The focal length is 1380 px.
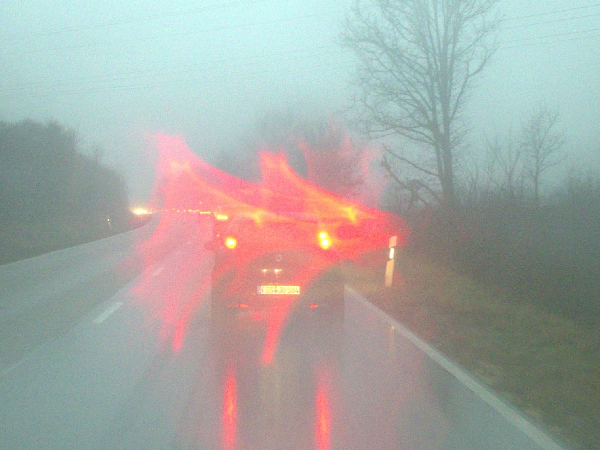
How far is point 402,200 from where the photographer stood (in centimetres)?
2528

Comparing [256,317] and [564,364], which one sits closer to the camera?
[564,364]

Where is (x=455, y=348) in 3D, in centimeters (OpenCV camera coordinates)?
(168, 132, 1493)

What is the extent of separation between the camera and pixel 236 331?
16.1 m

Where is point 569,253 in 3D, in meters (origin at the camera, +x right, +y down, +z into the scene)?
(4.98, 0.52, 25.65)

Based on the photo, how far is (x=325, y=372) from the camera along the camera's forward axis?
1620cm

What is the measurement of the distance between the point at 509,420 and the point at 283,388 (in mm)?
6103

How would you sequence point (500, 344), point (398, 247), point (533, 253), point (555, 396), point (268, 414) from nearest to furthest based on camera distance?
point (555, 396) → point (500, 344) → point (268, 414) → point (398, 247) → point (533, 253)

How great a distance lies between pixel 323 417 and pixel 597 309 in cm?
900

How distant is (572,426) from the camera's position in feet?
32.3

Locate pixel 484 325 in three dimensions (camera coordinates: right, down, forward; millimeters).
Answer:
(2225, 1205, 16713)

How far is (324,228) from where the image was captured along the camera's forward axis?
53.5ft

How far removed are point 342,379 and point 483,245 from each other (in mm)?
20057

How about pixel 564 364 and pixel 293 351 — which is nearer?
pixel 564 364

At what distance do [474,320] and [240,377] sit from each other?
10.4 feet

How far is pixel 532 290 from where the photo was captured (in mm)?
28059

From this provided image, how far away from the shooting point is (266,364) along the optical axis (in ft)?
53.0

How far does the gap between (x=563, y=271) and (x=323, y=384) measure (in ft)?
37.4

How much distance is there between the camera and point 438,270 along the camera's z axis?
25.1m

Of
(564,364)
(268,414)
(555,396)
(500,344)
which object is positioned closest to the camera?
(555,396)

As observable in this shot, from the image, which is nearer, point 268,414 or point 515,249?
point 268,414

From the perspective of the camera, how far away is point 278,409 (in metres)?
16.1

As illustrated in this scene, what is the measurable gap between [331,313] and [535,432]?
272 inches
